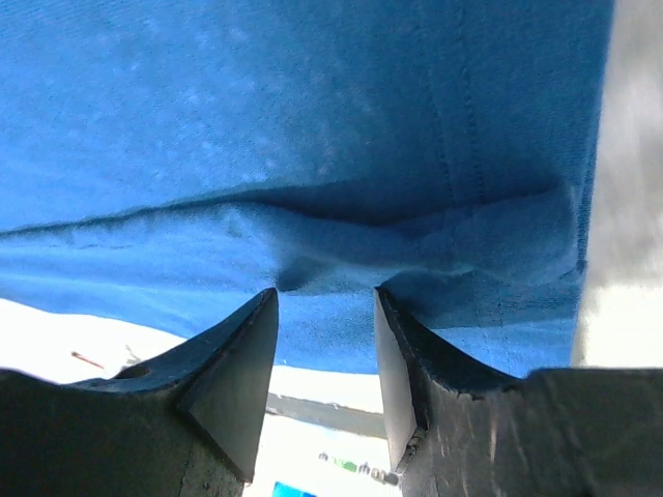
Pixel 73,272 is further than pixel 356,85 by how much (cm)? ~12.7 centimeters.
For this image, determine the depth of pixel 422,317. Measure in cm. ~13.9 centimeters.
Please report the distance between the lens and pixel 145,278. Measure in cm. ~18.5 centimeters.
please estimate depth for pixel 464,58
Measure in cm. ~6.7 centimeters.
